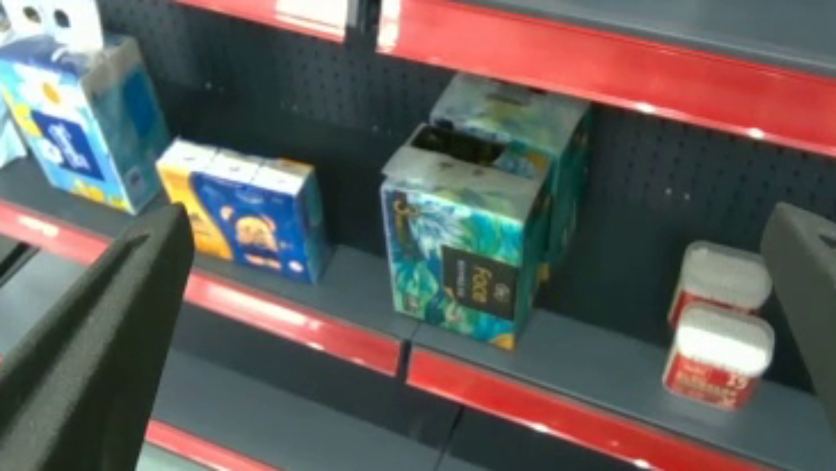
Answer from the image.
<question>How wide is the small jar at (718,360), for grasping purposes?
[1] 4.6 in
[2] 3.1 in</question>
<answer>2</answer>
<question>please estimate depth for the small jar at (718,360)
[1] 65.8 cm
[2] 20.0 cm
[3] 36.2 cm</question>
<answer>1</answer>
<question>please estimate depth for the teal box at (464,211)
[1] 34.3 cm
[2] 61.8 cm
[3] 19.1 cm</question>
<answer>2</answer>
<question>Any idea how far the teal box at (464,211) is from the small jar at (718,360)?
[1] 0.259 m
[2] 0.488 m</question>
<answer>1</answer>
